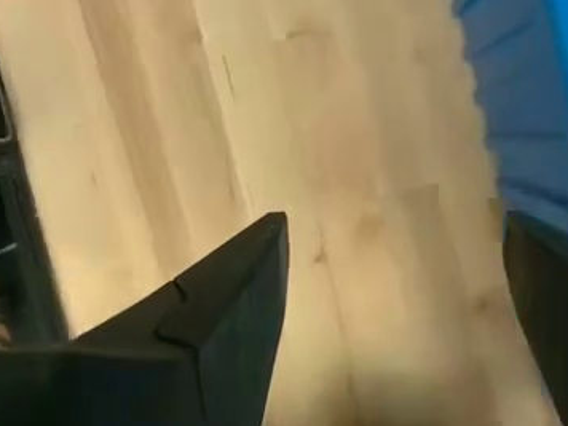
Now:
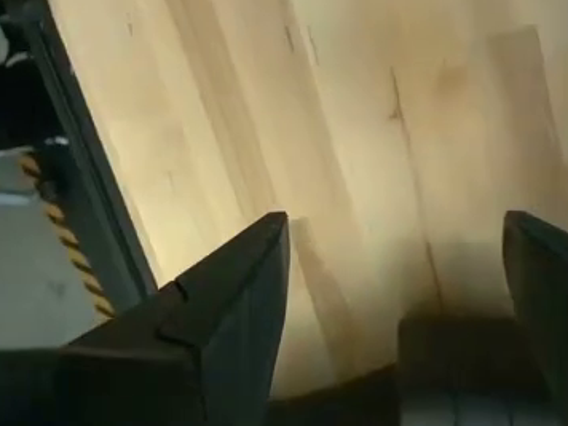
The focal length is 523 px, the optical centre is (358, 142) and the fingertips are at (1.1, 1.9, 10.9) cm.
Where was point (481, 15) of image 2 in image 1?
[395, 173]
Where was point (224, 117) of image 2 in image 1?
[170, 261]
